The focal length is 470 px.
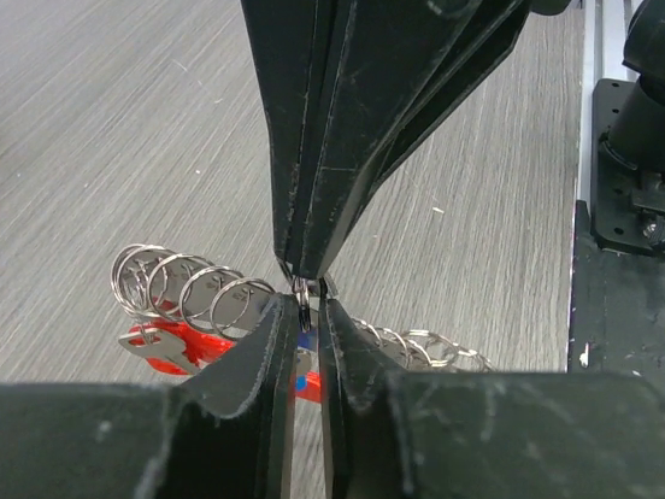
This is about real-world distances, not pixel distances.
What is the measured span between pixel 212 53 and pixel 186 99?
0.268 ft

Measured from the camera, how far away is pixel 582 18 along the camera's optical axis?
0.528 m

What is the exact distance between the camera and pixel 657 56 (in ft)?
0.969

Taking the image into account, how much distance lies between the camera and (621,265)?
1.057 feet

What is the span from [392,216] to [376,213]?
0.012 m

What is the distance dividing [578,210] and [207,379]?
344 mm

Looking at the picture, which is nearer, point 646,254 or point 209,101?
point 646,254

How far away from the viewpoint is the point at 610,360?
0.281 meters

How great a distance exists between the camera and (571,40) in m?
0.500

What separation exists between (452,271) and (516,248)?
51 mm

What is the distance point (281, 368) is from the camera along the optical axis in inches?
3.54

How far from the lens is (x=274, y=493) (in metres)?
0.064

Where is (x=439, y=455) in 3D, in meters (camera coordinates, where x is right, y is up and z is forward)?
(0.007, -0.014, 0.031)

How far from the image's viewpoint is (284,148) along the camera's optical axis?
0.094 meters

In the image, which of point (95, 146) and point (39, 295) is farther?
point (95, 146)

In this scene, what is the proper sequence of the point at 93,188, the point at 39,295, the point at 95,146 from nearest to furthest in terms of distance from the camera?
the point at 39,295 < the point at 93,188 < the point at 95,146

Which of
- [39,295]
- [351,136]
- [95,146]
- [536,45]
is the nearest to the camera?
[351,136]

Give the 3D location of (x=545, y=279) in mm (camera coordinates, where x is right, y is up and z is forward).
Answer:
(141, -20, 317)

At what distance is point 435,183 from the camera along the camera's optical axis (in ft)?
1.222

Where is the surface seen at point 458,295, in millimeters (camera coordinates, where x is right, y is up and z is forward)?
(82, -30, 309)

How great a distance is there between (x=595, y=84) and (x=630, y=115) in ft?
0.361

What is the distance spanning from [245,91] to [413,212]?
0.702 ft
